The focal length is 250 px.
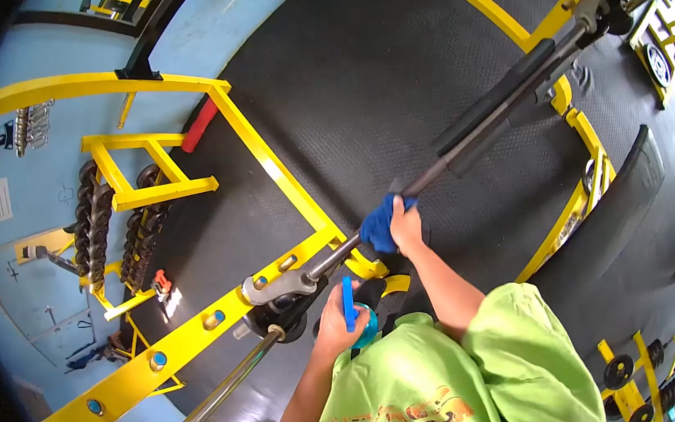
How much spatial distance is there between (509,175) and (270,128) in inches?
47.15

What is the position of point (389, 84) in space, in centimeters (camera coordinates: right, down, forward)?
(22.9, -57.0, 102.6)

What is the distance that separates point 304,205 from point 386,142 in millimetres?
456

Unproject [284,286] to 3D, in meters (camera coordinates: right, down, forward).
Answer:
(-0.134, 0.188, 0.601)

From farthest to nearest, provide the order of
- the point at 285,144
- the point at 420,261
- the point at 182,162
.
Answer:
the point at 182,162 → the point at 285,144 → the point at 420,261

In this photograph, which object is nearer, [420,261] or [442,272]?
[442,272]

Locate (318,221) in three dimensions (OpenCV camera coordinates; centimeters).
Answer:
(-8.0, 4.3, 106.0)

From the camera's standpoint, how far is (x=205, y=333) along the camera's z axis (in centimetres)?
40.2

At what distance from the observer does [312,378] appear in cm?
34.2

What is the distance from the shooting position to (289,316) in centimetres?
63.6

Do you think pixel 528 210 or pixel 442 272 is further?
pixel 528 210

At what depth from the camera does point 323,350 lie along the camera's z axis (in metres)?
0.365

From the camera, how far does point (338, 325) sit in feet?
1.269

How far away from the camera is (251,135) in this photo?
3.575 ft

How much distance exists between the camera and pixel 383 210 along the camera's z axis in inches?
21.90

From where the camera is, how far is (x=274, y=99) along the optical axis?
121.5 centimetres

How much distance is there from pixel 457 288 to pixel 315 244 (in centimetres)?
61.0

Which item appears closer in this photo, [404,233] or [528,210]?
[404,233]

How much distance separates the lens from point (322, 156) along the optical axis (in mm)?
1201

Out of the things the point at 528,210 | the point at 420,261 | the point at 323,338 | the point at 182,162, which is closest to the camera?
the point at 323,338

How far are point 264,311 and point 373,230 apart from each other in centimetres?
40.9

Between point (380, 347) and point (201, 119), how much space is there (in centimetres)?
150.1

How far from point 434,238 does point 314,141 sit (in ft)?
2.407
